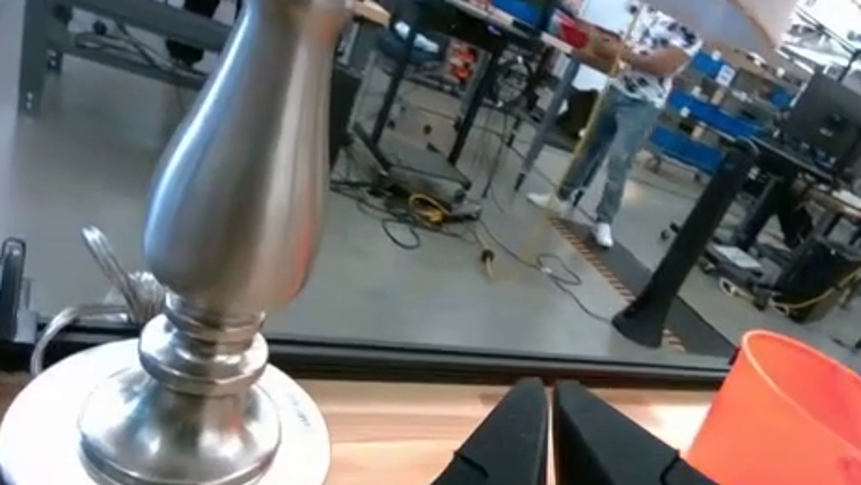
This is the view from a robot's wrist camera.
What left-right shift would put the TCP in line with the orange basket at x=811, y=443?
165 millimeters to the right

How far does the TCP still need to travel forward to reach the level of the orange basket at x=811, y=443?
about 190 millimeters

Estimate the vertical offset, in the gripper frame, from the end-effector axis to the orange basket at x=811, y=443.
133 millimeters down

